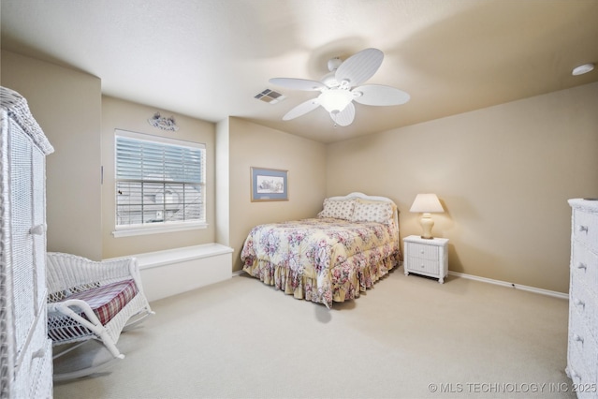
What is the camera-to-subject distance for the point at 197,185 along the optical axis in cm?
354

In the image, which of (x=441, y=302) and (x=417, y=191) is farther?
(x=417, y=191)

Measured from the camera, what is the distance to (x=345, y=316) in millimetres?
2277

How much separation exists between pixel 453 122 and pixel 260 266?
11.3 ft

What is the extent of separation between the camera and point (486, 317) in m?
2.20

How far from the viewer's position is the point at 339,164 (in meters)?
4.80

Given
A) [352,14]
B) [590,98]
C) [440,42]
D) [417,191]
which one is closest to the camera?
[352,14]

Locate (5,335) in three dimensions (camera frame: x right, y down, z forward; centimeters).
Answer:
(-81, 38, 64)

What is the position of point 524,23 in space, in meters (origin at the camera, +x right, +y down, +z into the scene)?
(1.55, -1.21, 1.58)

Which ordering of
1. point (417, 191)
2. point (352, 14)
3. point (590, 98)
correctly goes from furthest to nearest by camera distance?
point (417, 191), point (590, 98), point (352, 14)

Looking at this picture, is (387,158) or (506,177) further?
(387,158)

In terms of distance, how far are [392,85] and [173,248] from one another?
3.43 m

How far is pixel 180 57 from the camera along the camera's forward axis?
1.95 m

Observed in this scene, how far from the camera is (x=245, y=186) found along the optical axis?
3615mm

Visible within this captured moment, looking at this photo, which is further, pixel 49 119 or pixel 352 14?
pixel 49 119

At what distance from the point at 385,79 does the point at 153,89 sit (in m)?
2.46

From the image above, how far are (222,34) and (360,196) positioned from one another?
3378 millimetres

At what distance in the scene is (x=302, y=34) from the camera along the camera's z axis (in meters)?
1.66

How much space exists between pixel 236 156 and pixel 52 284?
7.69ft

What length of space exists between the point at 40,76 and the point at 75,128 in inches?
18.0

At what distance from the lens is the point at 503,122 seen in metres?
2.95

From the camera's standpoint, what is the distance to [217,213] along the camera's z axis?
3658mm

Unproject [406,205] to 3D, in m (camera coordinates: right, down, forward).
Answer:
(1.79, 0.10, 3.84)
